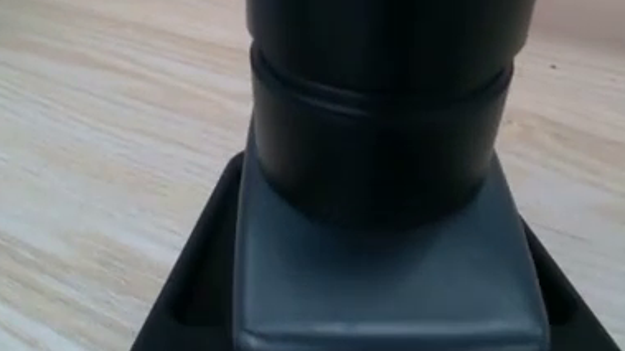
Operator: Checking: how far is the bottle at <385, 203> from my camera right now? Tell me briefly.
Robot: In camera coordinates, the bottle at <385, 203> has a depth of 6.8 centimeters.
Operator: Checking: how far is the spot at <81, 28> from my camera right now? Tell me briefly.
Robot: In camera coordinates, the spot at <81, 28> has a depth of 33.1 centimeters.
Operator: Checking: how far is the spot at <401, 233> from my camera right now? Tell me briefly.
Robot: In camera coordinates, the spot at <401, 233> has a depth of 7.1 centimeters.
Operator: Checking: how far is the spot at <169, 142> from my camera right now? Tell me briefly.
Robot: In camera coordinates, the spot at <169, 142> has a depth of 24.8 centimeters.
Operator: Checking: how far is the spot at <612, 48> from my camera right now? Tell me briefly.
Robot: In camera coordinates, the spot at <612, 48> has a depth of 29.6 centimeters.
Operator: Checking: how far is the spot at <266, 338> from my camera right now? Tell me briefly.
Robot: In camera coordinates, the spot at <266, 338> has a depth of 6.1 centimeters.
